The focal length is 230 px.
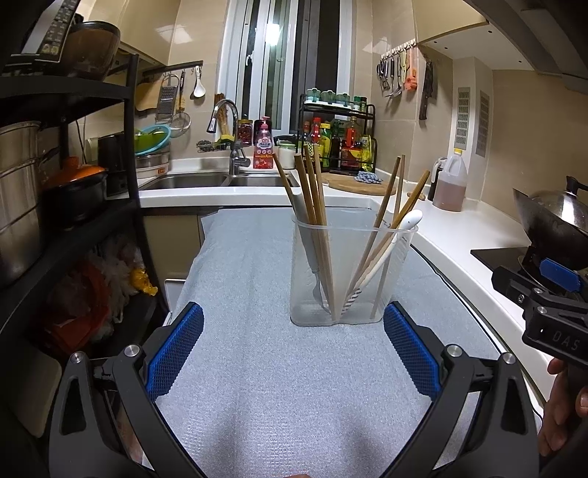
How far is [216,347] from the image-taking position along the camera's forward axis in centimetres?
25.1

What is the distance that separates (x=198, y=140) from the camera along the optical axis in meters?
1.086

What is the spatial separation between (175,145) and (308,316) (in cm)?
121.5

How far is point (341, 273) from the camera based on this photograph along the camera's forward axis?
269mm

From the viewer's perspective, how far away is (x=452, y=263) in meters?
0.371

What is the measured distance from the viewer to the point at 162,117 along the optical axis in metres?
0.982

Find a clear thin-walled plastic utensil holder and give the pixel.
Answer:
(351, 274)

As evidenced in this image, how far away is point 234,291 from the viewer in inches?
13.95

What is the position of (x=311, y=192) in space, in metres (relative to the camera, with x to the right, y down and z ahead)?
(0.016, -0.043, 0.209)

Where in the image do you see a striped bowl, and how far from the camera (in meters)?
(382,257), 0.265 meters

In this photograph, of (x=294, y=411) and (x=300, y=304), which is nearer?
(x=294, y=411)

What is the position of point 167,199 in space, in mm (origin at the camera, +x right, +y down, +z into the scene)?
(-418, -129, 655)

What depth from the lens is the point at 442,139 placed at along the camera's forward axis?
0.768 metres

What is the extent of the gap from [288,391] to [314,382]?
31 millimetres

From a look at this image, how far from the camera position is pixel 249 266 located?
42.3cm

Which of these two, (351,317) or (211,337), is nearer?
(211,337)

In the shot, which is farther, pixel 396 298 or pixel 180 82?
pixel 180 82

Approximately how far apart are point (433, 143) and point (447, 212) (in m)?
0.320

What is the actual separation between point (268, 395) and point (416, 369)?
0.628 feet
